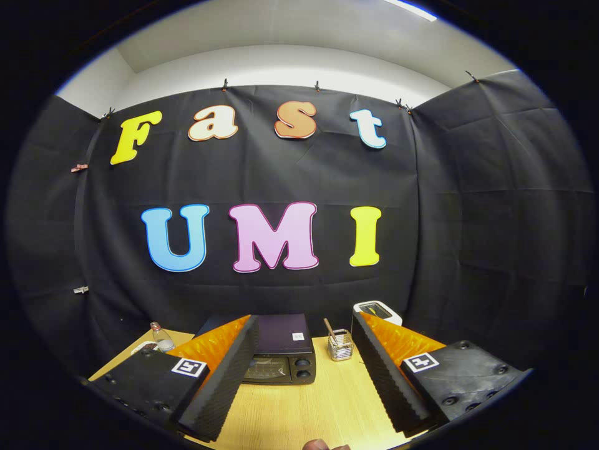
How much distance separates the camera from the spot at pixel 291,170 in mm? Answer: ~867 mm
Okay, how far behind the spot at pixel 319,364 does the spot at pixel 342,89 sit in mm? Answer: ~449 mm
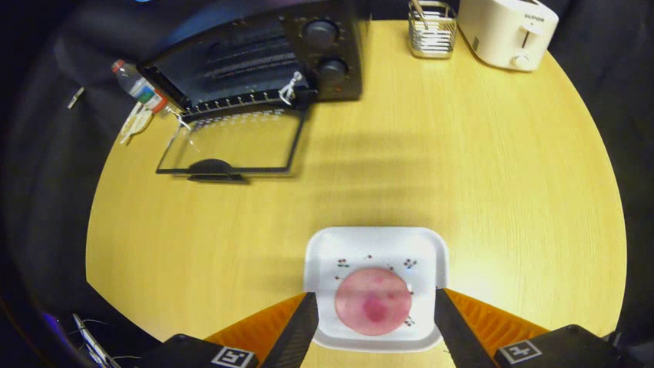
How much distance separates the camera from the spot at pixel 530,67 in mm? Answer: ~287 mm
